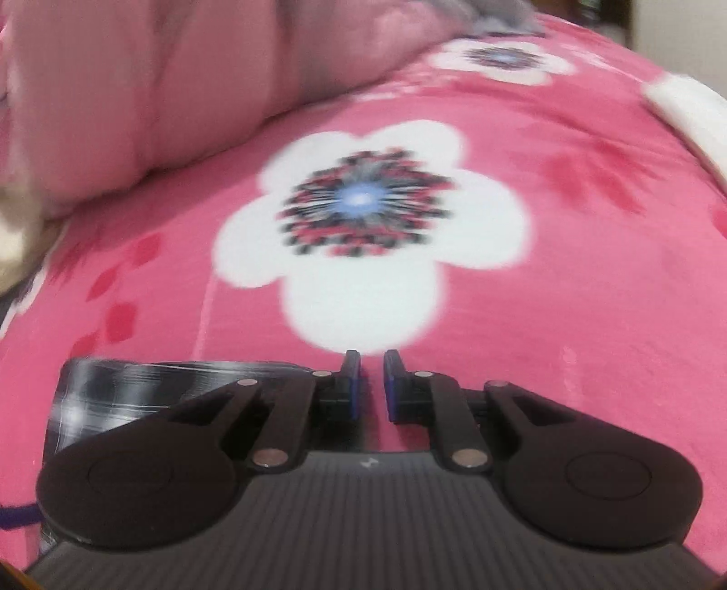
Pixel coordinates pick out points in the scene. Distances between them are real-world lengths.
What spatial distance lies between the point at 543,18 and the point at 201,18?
846mm

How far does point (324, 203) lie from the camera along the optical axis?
280 millimetres

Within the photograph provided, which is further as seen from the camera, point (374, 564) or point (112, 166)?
point (112, 166)

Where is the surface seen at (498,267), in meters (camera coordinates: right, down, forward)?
(0.081, -0.010, 0.205)

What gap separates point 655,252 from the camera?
0.599ft

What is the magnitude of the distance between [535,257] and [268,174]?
0.27m

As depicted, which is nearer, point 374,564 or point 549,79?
point 374,564

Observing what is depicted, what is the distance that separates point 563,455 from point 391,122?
0.36m

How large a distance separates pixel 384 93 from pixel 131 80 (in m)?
0.30

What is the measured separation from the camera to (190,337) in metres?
0.22

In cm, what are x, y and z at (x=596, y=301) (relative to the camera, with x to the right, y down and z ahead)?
(13.7, 1.1, 17.4)

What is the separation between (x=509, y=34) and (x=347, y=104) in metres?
0.45

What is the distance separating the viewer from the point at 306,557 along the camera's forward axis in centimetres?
3.6

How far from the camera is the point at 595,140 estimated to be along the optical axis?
0.27 metres

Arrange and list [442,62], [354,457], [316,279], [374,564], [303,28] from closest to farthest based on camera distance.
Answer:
1. [374,564]
2. [354,457]
3. [316,279]
4. [303,28]
5. [442,62]

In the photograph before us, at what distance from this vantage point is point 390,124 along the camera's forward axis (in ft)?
1.11

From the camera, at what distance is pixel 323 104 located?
401 millimetres

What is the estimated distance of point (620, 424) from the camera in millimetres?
127

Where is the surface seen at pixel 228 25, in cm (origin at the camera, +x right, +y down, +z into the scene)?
(-13.7, -24.6, 23.4)

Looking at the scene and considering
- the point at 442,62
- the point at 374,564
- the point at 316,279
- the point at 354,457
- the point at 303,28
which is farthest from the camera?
the point at 442,62

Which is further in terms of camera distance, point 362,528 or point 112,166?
point 112,166

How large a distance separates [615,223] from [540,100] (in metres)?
0.21

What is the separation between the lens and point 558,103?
1.051 ft
